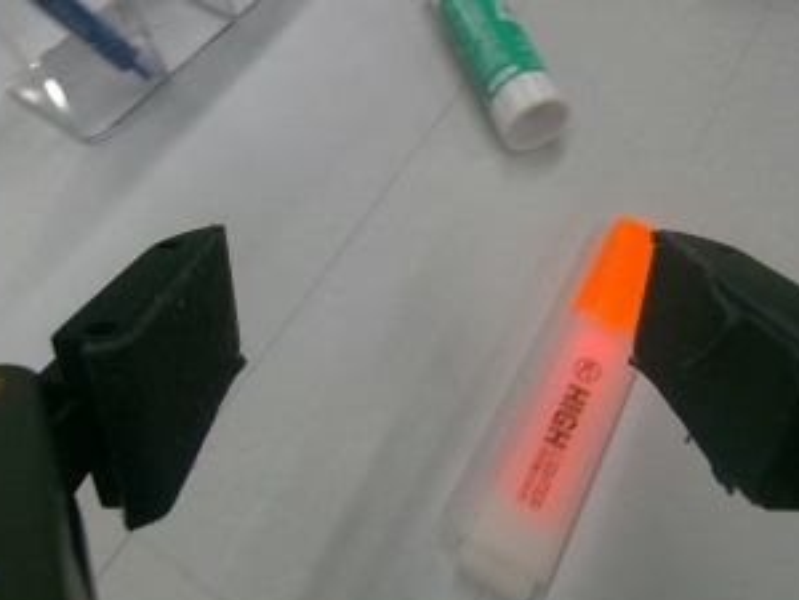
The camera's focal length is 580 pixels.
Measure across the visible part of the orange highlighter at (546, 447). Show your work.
True size ≈ 12.1 cm
Edges: (488, 588), (641, 221)
Size in the image = √((641 - 488)² + (588 - 221)²) = 398 px
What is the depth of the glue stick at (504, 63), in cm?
20.2
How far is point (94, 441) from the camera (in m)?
0.074
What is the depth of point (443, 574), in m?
0.158
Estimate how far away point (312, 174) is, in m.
0.216
